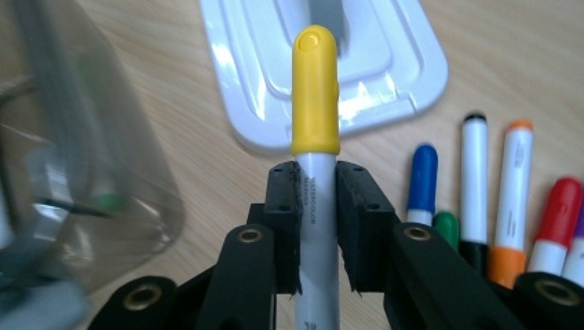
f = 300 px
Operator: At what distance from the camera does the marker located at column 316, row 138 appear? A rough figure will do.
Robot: 10 cm
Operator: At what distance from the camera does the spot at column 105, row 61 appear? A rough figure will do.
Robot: 26 cm
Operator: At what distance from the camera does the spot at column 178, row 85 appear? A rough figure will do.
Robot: 24 cm
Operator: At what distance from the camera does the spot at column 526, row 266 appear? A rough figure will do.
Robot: 18 cm
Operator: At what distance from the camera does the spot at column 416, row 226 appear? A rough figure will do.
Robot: 7 cm
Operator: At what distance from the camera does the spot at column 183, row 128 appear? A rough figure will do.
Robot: 23 cm
